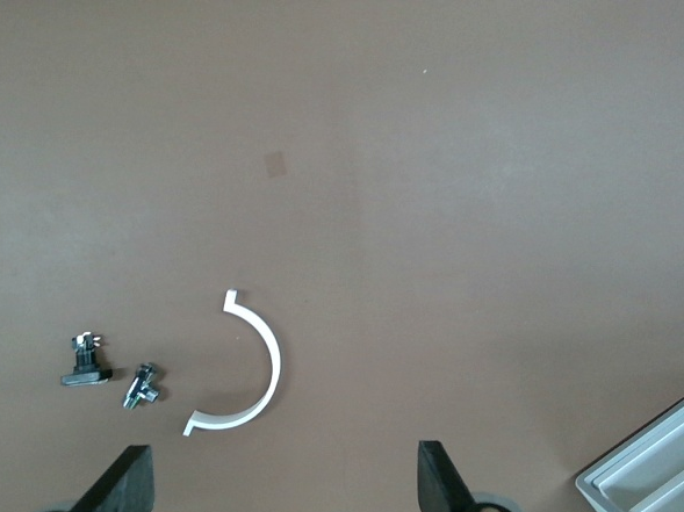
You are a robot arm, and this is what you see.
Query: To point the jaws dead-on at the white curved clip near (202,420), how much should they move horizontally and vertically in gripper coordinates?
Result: 5.3 in to the left and 5.8 in down
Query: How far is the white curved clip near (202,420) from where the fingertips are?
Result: roughly 17.3 in
